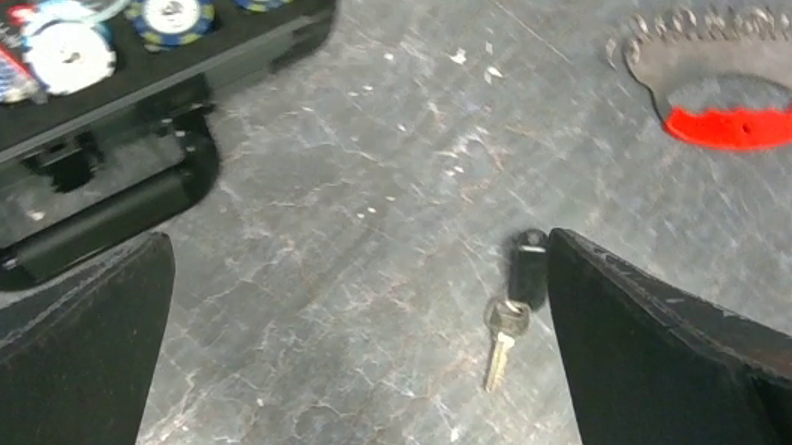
How far is the small silver key displaced sideways from the gripper fingers? (in centimetres)
Right by 8.4 cm.
Determine the axial distance between the fingertips and the small silver key. (in centimetres)
About 8.9 cm.
